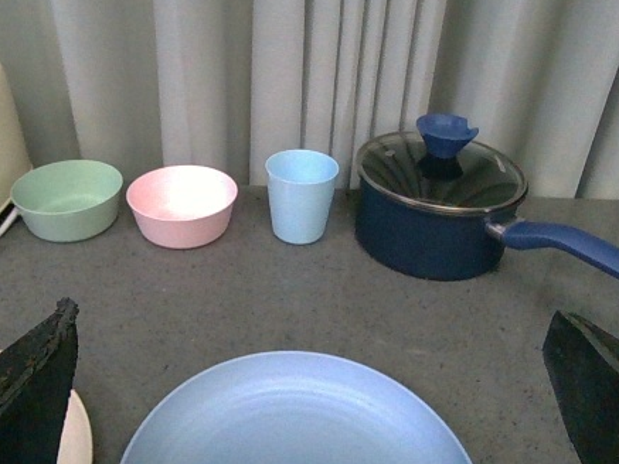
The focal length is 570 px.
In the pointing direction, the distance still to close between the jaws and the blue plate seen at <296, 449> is 17.2 cm.
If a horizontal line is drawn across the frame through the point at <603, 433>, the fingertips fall above it.
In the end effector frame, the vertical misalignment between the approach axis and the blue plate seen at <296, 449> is 27.0 cm down.
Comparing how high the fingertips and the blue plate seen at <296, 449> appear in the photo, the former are higher.
